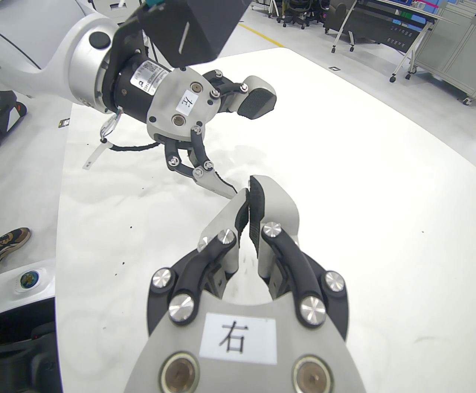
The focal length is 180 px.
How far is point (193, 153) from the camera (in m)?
0.174
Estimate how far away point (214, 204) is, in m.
0.220
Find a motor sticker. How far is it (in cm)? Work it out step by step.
Position in the image: (147, 78)
Endpoints: (137, 68), (159, 84)
Size in pixels = √((159 - 137)² + (84 - 68)²) = 27 px
Real size ≈ 2.1 cm
Distance = focal length × real size / size in pixels = 180 × 2.1 / 27 = 14.0 cm
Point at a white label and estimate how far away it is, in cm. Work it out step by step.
Position in the image: (186, 102)
Endpoints: (181, 113), (193, 91)
Size in pixels = √((193 - 181)² + (113 - 91)²) = 25 px
Real size ≈ 2.4 cm
Distance = focal length × real size / size in pixels = 180 × 2.4 / 25 = 17.3 cm
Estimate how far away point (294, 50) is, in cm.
270.6
